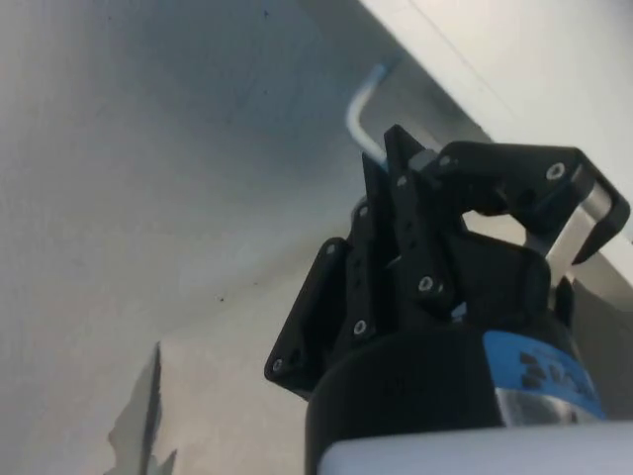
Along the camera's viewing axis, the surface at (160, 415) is 58 centimeters out.
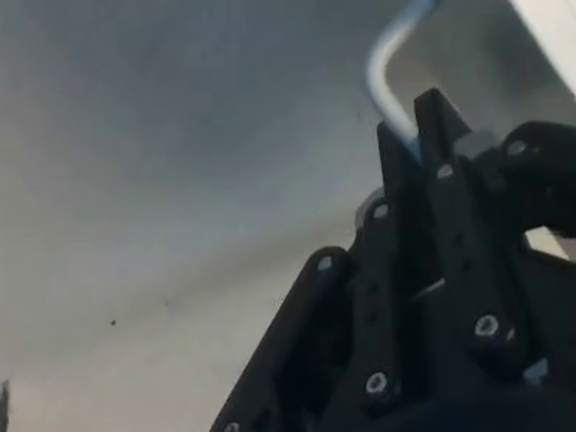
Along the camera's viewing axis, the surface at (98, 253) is 53 centimeters out.
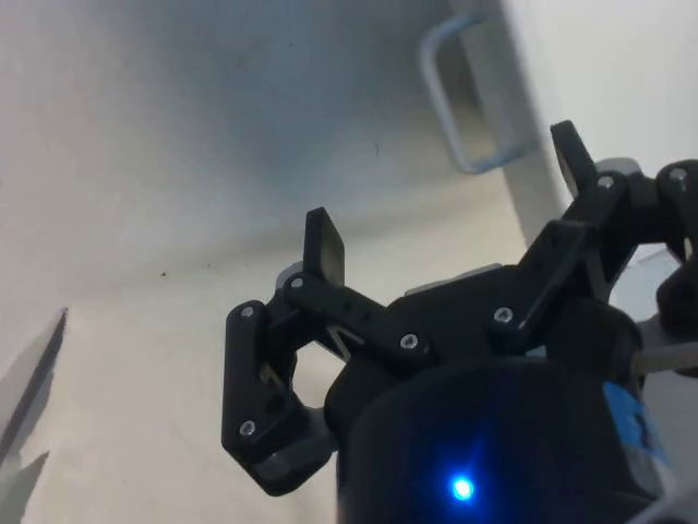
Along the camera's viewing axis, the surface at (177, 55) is 44 centimeters out.
